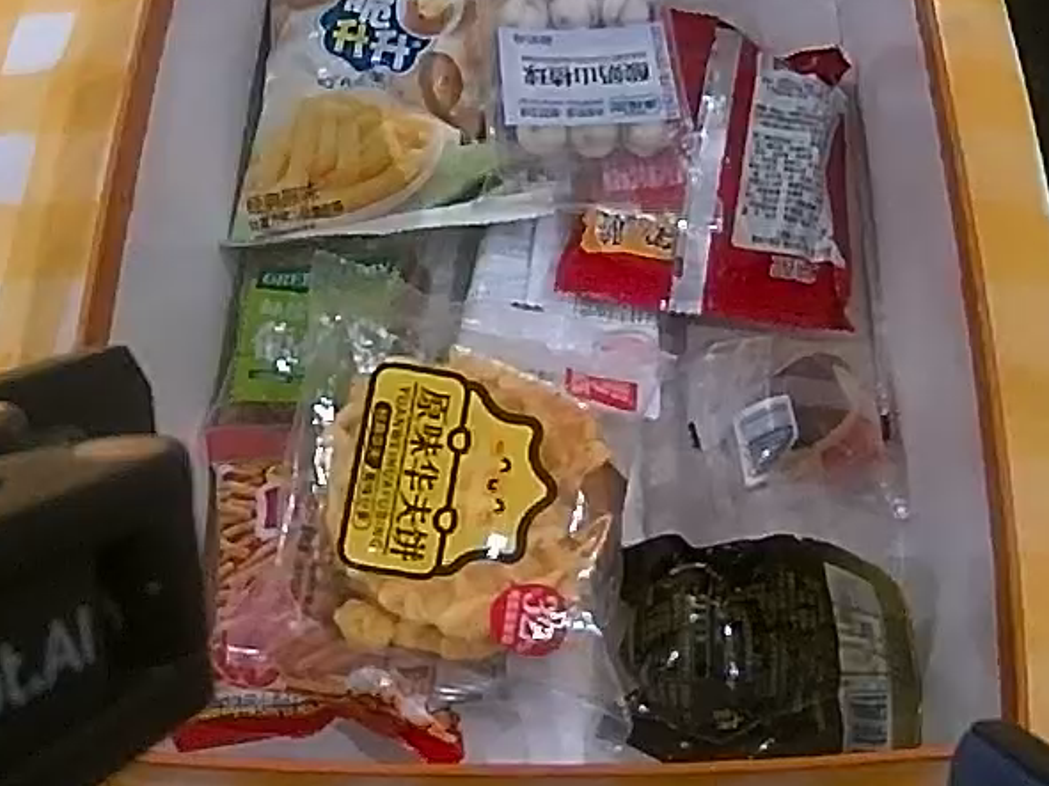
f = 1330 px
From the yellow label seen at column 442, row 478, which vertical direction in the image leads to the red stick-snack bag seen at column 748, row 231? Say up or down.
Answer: up
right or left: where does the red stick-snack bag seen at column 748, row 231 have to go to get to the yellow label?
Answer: left
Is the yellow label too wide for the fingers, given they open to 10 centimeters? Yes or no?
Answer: no
